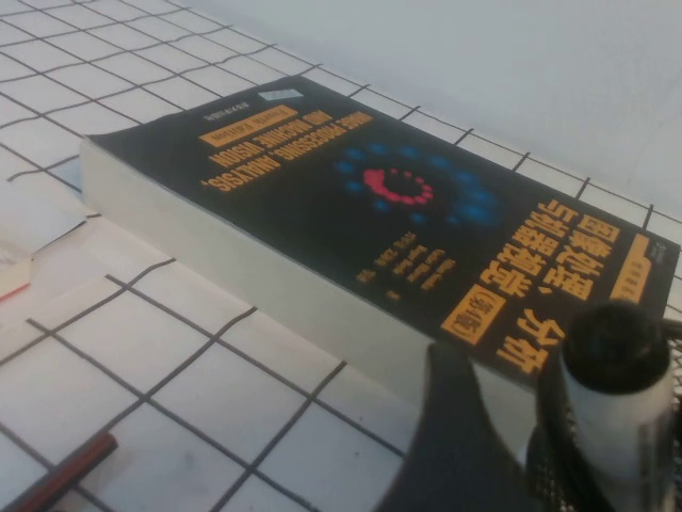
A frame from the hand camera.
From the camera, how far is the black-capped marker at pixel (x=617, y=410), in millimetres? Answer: 101
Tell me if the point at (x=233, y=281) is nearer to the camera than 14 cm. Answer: No
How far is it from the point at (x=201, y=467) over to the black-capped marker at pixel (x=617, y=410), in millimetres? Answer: 157
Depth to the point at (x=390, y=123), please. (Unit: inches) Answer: 16.3
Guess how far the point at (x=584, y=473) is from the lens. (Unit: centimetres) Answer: 11.7
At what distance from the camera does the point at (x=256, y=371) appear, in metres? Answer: 0.262
